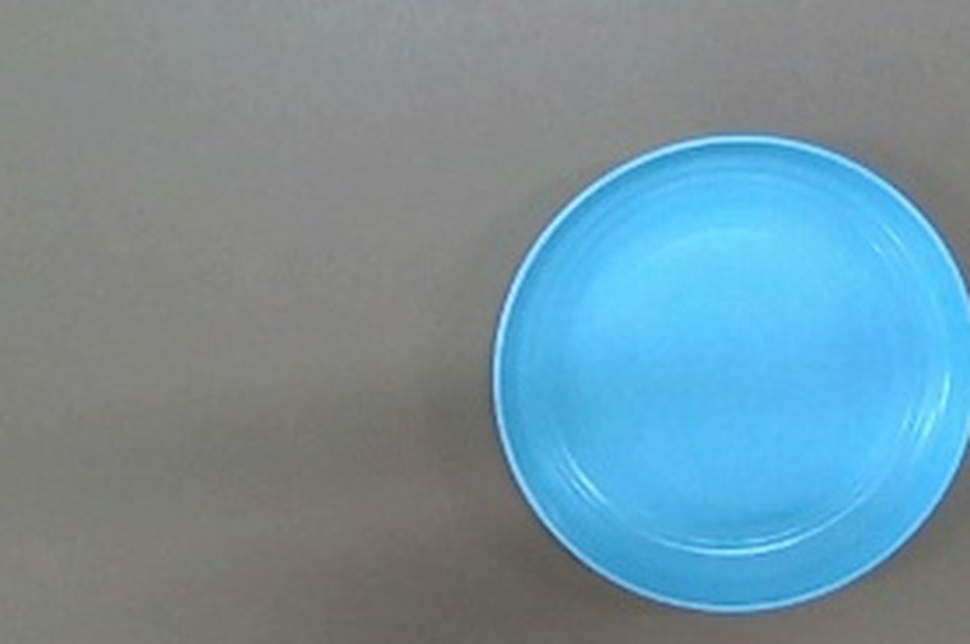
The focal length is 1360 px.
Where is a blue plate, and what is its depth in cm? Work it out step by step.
Location: (740, 330)
Endpoints: (737, 138), (737, 610)
Apparent span = 610 - 138 = 472 px
Actual span: about 19.6 cm
Depth = focal length * actual span / apparent span = 1360 * 19.6 / 472 = 56.5 cm
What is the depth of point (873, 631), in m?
0.59
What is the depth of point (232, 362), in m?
0.57
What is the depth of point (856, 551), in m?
0.56
